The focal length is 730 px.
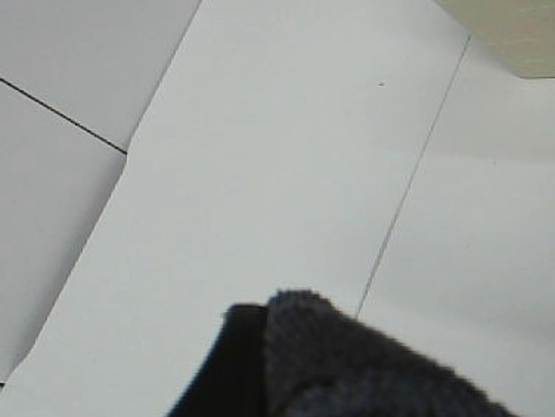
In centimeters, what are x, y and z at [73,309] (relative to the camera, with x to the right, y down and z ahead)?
(-30.9, 15.2, 111.3)

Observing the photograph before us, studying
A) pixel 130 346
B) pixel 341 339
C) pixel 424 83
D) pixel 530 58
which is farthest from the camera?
pixel 130 346

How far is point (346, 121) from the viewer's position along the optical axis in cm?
87.1

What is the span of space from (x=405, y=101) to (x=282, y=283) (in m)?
0.247

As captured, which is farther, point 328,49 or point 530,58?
point 328,49

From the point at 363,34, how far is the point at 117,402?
56.1cm

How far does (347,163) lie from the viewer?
32.98 inches

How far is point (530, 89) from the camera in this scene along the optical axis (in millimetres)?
706

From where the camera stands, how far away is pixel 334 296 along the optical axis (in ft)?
2.518

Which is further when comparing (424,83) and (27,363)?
(27,363)

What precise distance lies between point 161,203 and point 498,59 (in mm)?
533

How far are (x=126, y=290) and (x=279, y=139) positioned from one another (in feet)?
1.020

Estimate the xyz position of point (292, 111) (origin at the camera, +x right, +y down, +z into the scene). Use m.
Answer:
(0.020, -0.127, 0.953)

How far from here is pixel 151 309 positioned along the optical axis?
97.4cm

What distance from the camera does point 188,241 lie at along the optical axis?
0.987 metres

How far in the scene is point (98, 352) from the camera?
1.017 metres

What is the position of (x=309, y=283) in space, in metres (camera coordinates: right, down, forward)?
(0.034, 0.081, 0.799)

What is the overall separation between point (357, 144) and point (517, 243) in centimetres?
24.9

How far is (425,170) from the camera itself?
75.4 centimetres

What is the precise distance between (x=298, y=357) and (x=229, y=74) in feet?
3.388

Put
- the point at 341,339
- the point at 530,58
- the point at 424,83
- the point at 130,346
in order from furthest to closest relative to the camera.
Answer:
the point at 130,346
the point at 424,83
the point at 530,58
the point at 341,339

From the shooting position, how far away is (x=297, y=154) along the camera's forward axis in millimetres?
906

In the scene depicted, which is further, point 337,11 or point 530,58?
point 337,11
